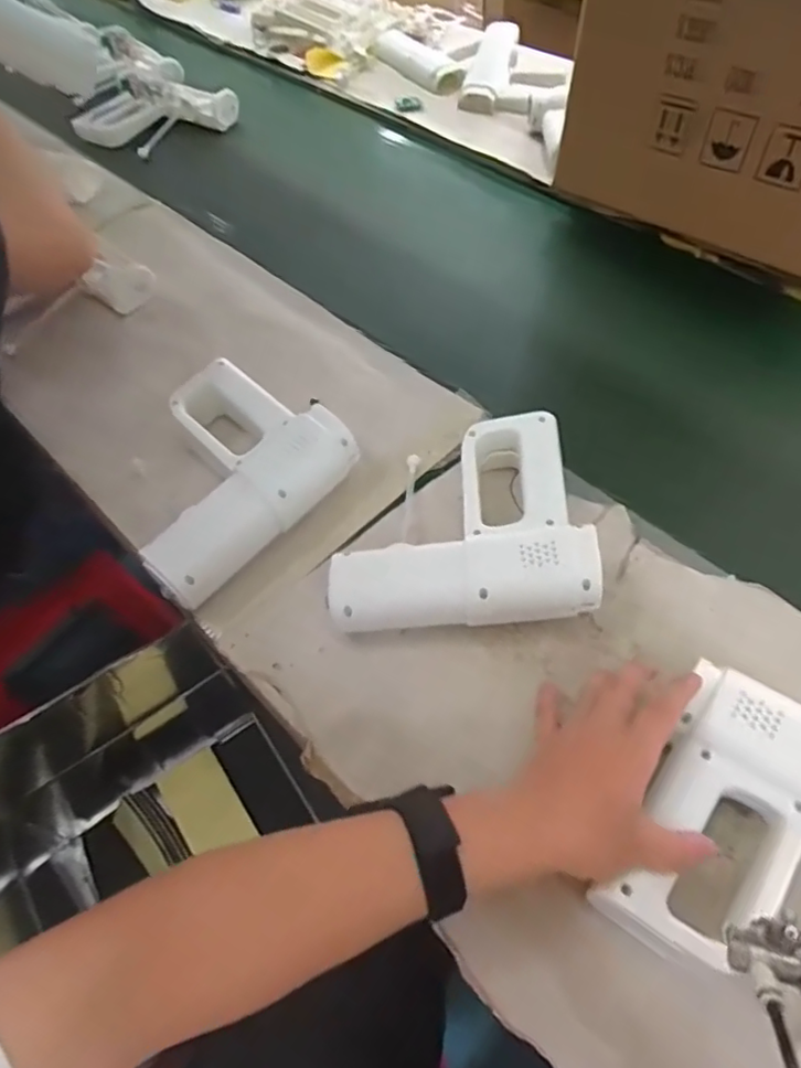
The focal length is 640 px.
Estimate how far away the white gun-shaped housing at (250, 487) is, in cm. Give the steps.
Edges: (145, 567), (325, 406)
Real size: about 22.6 cm
Size in the image = sqrt((325 - 145)^2 + (567 - 406)^2) = 241 px
Depth = focal length * real size / size in the image = 640 * 22.6 / 241 = 60.0 cm
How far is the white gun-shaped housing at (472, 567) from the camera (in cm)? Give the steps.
Edges: (329, 567), (602, 567)
Real size: about 23.2 cm
Size in the image = 602 - 329 = 273 px
Depth = focal length * real size / size in the image = 640 * 23.2 / 273 = 54.4 cm
